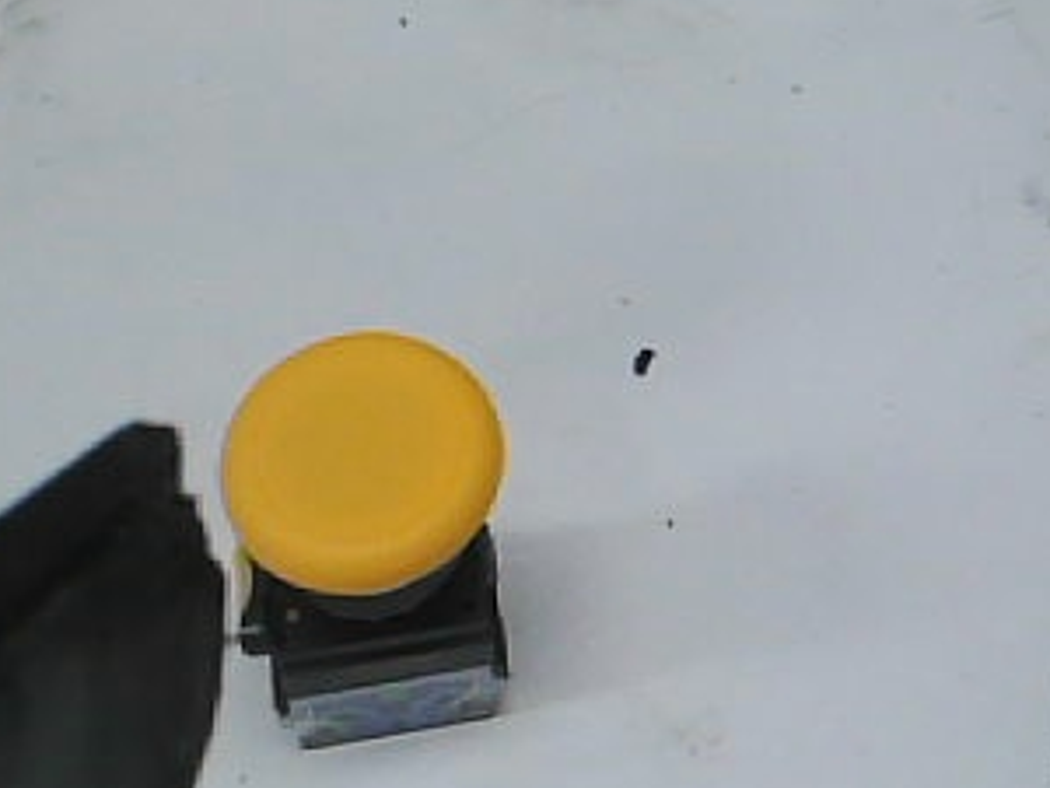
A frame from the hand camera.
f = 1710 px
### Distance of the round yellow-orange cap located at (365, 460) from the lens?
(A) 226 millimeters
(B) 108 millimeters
(A)

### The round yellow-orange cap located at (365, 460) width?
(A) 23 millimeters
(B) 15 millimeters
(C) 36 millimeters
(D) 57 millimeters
(C)

